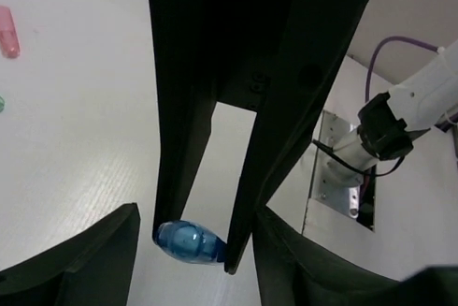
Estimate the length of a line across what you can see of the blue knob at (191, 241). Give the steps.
Real size ~ 1.2 cm
Edges: (185, 261), (197, 224)
Size in the image = sqrt((197 - 185)**2 + (261 - 224)**2) = 39 px
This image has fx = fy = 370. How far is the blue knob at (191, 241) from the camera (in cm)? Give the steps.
Distance from the camera = focal length * real size / size in the image = 370 * 1.2 / 39 = 11.4 cm
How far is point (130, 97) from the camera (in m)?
0.538
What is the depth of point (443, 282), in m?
0.033
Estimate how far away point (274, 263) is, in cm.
9.6
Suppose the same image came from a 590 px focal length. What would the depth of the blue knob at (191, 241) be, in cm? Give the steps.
Distance from the camera = focal length * real size / size in the image = 590 * 1.2 / 39 = 18.2 cm
